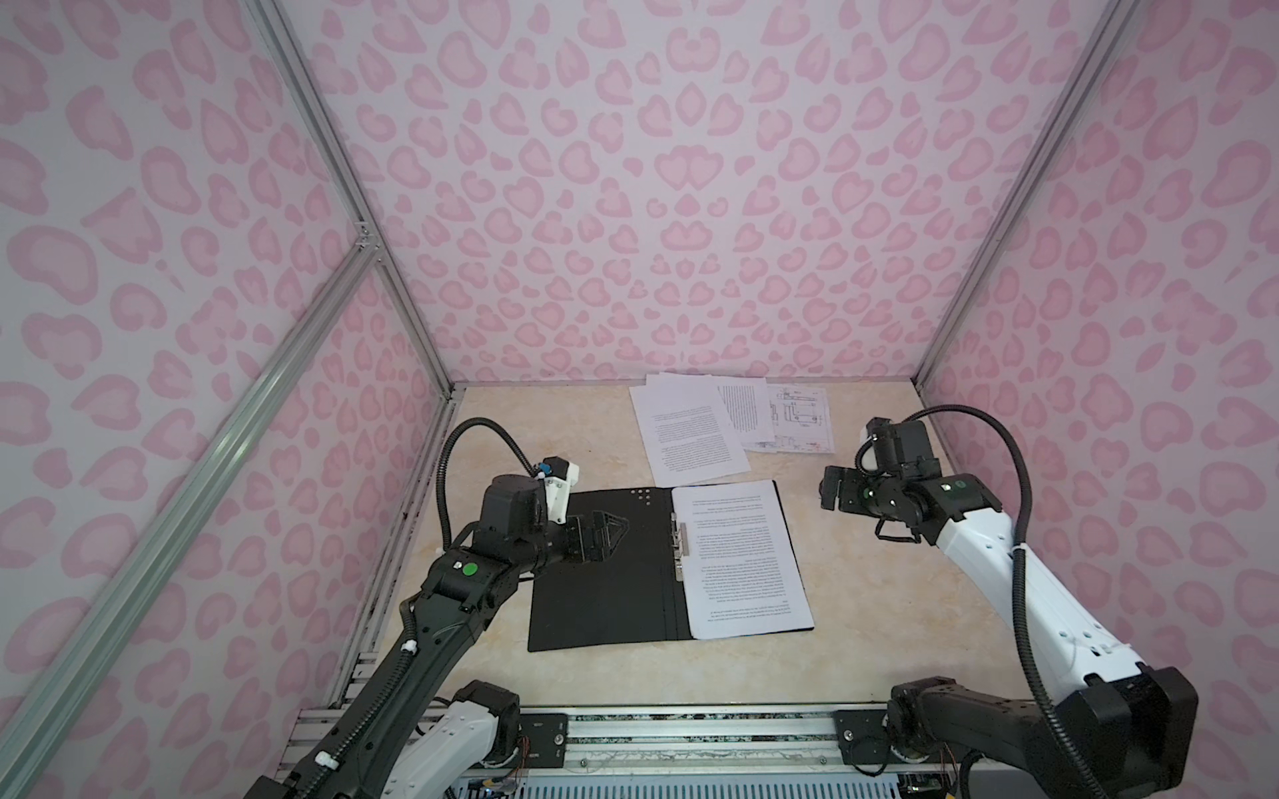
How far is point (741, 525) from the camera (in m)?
0.979
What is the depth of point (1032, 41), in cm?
74.7
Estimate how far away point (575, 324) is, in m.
1.140
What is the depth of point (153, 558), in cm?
52.2
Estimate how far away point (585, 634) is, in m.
0.853
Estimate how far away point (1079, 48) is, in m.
0.750
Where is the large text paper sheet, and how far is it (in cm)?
(689, 436), 112.1 cm
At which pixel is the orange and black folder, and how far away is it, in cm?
(642, 602), 88.4 cm
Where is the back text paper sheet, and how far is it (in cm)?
(747, 399), 118.9 cm
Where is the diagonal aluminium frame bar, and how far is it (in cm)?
(154, 539), 53.7 cm
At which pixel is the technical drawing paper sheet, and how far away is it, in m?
(802, 423), 1.156 m
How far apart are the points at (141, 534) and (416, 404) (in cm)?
62.7
